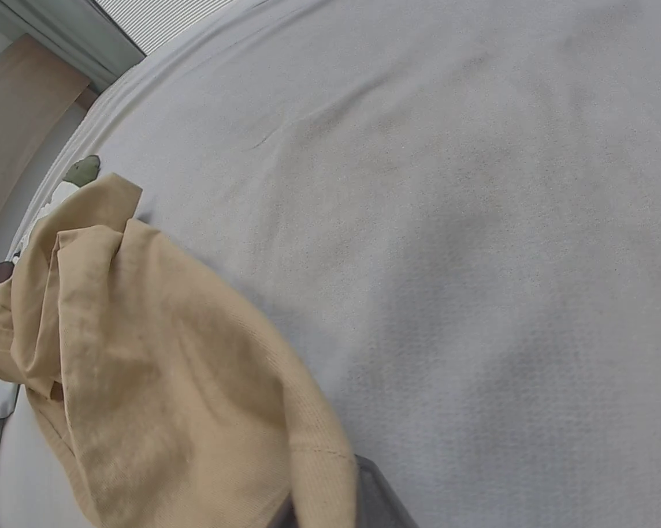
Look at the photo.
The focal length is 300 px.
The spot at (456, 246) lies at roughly 0.12 m from the camera.
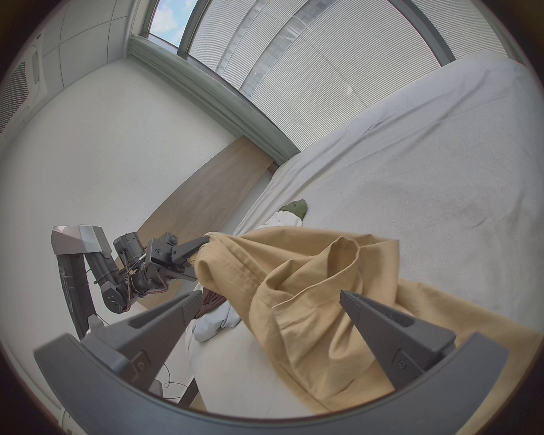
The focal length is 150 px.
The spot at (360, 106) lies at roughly 0.79 m from the camera.
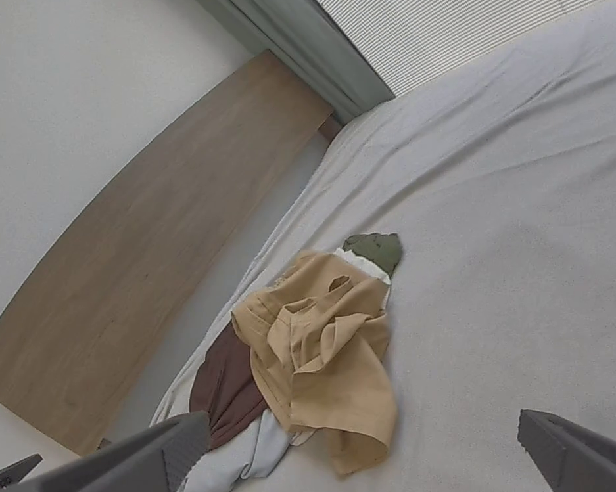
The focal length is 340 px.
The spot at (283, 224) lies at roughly 1.09 m from the camera.
